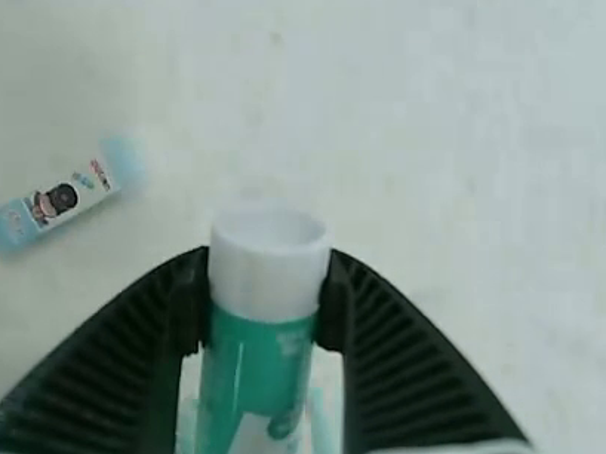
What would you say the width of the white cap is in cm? 2.1 centimetres
